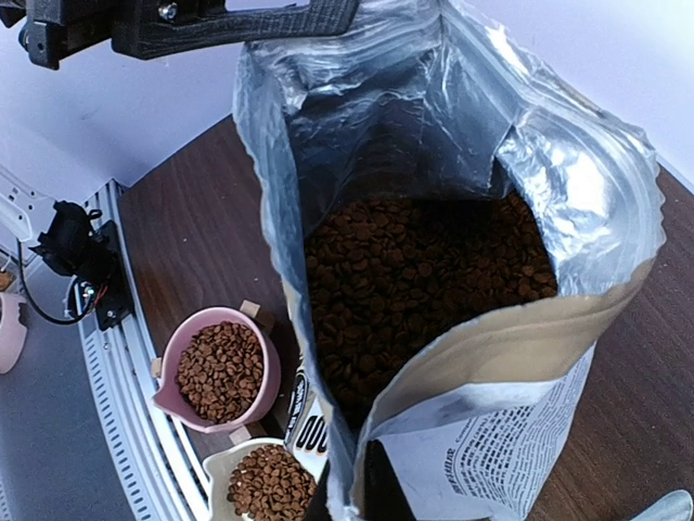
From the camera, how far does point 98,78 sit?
455mm

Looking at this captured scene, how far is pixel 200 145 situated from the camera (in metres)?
0.58

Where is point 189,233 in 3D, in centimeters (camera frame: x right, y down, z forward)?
(-23.2, -3.4, 48.9)

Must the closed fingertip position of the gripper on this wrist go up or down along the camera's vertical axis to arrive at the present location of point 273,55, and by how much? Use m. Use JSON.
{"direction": "up", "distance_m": 0.123}

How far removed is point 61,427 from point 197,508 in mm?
269

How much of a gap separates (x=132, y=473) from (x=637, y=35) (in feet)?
2.79

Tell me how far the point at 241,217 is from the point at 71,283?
1.129 ft

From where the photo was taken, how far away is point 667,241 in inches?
13.30

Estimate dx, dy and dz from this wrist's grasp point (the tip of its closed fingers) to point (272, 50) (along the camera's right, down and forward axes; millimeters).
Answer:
(-29, -125, 17)

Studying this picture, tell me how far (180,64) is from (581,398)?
739 millimetres

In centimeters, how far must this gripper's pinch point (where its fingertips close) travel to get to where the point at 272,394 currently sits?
26.2

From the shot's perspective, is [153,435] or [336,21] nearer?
[336,21]

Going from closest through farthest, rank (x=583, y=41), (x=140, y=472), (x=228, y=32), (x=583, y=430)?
1. (x=228, y=32)
2. (x=583, y=430)
3. (x=140, y=472)
4. (x=583, y=41)

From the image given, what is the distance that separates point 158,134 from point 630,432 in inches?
32.30

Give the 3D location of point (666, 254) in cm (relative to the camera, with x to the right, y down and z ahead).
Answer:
(37.9, -0.4, 33.1)

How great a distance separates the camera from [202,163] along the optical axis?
555 mm

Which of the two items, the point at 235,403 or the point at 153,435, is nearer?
the point at 235,403

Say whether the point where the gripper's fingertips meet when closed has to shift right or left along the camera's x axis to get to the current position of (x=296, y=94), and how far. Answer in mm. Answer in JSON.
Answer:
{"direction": "left", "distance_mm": 22}

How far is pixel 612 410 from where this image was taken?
0.917 feet

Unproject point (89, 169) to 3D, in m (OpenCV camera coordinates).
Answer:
(-0.498, -0.167, 0.561)

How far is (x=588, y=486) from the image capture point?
0.25 m

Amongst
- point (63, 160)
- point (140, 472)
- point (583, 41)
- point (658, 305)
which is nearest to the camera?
point (658, 305)

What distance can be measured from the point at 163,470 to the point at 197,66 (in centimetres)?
61.8

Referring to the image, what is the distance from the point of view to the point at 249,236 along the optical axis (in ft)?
1.52

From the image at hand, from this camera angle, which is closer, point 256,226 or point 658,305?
point 658,305

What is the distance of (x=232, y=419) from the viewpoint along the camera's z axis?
0.32m

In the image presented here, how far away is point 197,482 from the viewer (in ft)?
1.08
